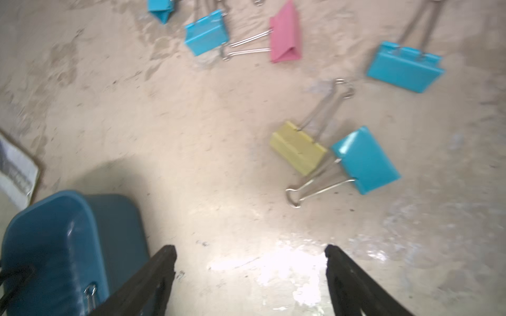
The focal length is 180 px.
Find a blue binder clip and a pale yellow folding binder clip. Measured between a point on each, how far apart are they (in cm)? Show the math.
Blue binder clip: pixel (404, 67), depth ≈ 15.8 cm
Pale yellow folding binder clip: pixel (299, 148), depth ≈ 17.6 cm
Offset across the image ≈ 11.1 cm
Depth offset = 17.6 - 15.8 = 1.8 cm
Distance = sqrt(offset across the image^2 + depth offset^2) = sqrt(11.1^2 + 1.8^2) = 11.2 cm
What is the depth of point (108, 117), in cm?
27.9
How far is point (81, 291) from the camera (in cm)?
26.3
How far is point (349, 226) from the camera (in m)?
0.178
